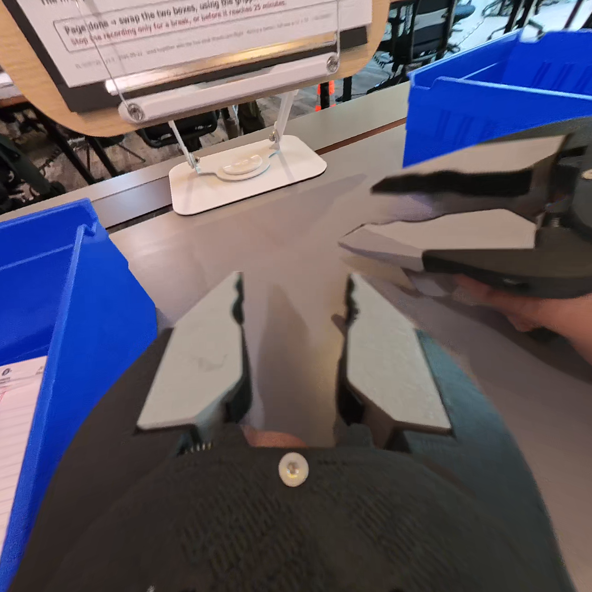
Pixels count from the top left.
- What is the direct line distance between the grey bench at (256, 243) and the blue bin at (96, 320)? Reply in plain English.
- The real-world distance between the grey bench at (256, 243) and the blue bin at (96, 320) is approximately 0.177 metres.
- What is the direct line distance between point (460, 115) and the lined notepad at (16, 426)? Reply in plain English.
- The real-world distance between point (460, 115) and the lined notepad at (16, 426) is approximately 0.447 metres.
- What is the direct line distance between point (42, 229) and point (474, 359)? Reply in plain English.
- The real-world distance between point (42, 229) and point (474, 359) is approximately 0.308 metres.
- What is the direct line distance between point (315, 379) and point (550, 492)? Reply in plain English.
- The real-world distance between point (315, 379) and point (550, 492) is approximately 0.134 metres.
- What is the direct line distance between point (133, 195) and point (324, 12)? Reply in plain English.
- The real-world distance between point (133, 195) and point (324, 12) is approximately 0.334 metres.
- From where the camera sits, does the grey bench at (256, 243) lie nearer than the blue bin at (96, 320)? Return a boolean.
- False
